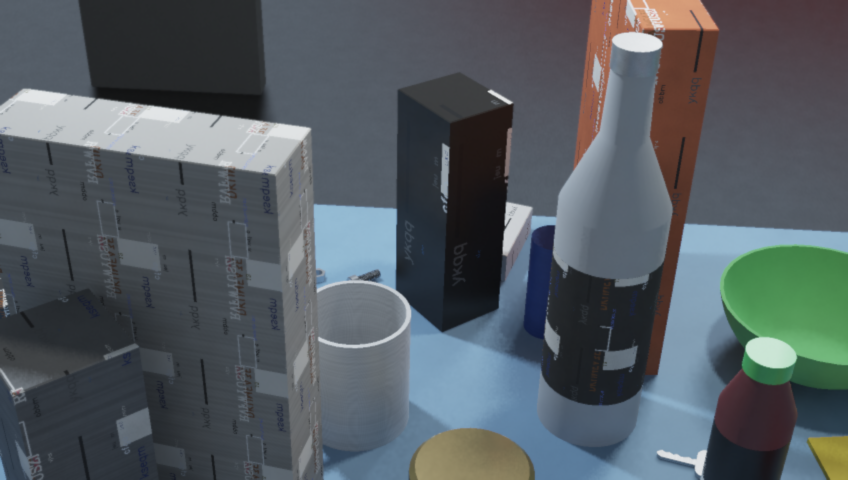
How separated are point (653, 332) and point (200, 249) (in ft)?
1.29

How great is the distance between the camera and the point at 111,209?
614mm

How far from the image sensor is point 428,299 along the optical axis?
36.20 inches

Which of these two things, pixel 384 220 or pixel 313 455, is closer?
pixel 313 455

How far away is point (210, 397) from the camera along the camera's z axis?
2.209 ft

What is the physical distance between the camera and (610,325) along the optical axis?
74.7cm

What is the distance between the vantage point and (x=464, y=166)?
84.2 cm

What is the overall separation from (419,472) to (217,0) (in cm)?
264.2

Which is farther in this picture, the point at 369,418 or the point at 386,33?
the point at 386,33

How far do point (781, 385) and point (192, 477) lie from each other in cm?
37.7

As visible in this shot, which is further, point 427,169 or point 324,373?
point 427,169

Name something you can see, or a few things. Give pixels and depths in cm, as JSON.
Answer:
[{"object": "box", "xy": [451, 197], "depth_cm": 85.0}]

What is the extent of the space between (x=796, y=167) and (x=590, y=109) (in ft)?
7.54

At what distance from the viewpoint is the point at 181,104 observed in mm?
3260

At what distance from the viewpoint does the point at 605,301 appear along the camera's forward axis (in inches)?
29.01

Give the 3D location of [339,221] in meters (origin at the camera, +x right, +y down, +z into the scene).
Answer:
(-0.081, -0.018, 1.062)

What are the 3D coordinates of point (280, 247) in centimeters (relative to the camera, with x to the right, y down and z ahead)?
(-7.8, 0.4, 60.0)

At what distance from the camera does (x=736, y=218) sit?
2786 mm
